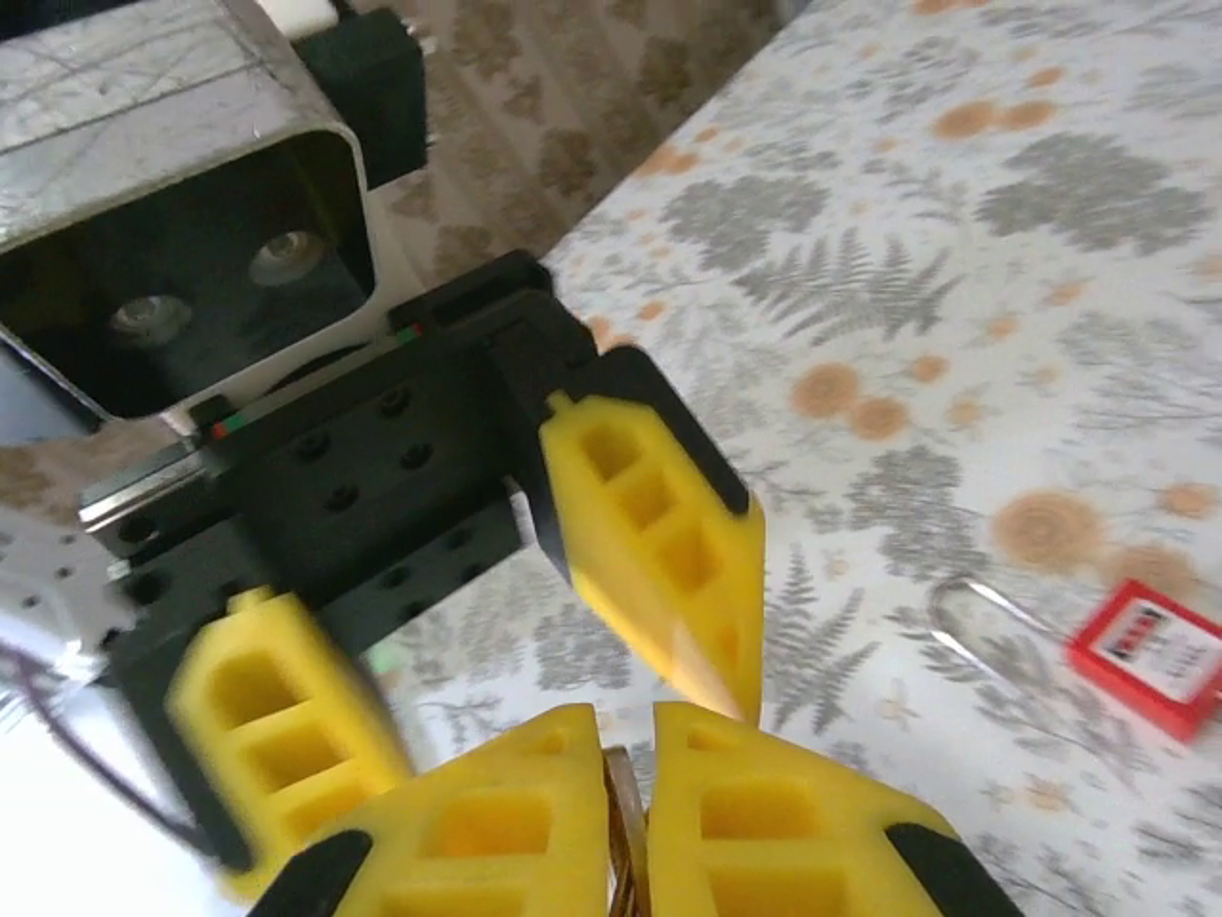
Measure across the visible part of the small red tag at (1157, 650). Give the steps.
Physical span ≈ 4.0 cm
Endpoints: (1124, 701), (1186, 609)
Span in pixels = √((1186 − 1124)² + (701 − 609)²) = 111 px
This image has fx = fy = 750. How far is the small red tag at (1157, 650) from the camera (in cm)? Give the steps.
Distance from the camera = focal length × physical span / span in pixels = 750 × 4.0 / 111 = 27.0 cm
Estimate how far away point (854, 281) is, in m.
0.474
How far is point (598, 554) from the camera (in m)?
0.145
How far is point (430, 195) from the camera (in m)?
0.700
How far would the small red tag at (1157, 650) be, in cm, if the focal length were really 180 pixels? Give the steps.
Distance from the camera = focal length × physical span / span in pixels = 180 × 4.0 / 111 = 6.5 cm
